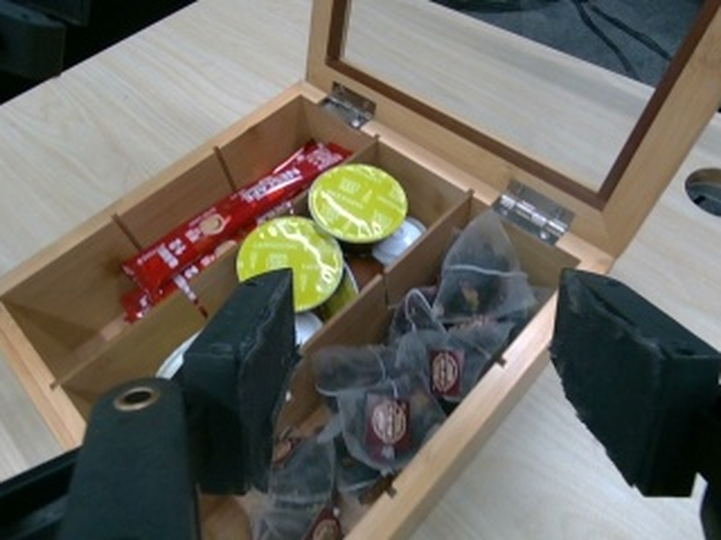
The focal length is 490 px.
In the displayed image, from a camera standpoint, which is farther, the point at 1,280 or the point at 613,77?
the point at 1,280

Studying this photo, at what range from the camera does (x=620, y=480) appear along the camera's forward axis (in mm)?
242

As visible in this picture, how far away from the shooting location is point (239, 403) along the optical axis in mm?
70

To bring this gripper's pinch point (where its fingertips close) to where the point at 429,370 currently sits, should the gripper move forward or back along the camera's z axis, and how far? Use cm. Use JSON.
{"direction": "forward", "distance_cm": 11.2}

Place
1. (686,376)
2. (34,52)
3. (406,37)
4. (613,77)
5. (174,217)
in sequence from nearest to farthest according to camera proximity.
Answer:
(686,376)
(34,52)
(613,77)
(406,37)
(174,217)

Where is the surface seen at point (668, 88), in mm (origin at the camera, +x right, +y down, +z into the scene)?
(124, -73, 191)

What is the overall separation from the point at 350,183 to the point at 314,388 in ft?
0.366

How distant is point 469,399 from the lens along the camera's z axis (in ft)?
0.653

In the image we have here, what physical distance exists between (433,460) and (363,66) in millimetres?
233

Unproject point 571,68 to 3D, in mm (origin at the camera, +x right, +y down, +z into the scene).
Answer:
(103, -99, 233)

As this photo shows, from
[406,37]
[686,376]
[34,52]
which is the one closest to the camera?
[686,376]

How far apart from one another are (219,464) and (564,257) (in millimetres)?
208

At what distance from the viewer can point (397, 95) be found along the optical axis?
0.290m

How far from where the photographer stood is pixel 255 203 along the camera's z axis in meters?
0.295

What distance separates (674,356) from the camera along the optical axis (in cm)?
6.4

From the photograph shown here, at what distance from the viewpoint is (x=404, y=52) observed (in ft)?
0.935

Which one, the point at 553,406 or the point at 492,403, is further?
the point at 553,406

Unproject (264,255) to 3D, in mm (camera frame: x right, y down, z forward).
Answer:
(-48, -7, 252)

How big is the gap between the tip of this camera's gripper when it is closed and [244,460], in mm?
54

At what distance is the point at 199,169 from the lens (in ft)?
0.977

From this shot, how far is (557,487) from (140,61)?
0.517 m

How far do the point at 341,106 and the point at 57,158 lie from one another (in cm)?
26.8

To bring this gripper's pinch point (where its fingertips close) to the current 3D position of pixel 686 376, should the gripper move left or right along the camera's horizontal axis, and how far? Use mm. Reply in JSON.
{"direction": "right", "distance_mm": 31}

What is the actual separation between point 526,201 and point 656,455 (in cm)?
19.9

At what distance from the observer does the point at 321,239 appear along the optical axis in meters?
0.259

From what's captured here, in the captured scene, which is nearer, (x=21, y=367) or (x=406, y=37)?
(x=21, y=367)

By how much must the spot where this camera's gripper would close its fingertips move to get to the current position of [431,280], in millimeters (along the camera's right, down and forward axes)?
(27, -1, 166)
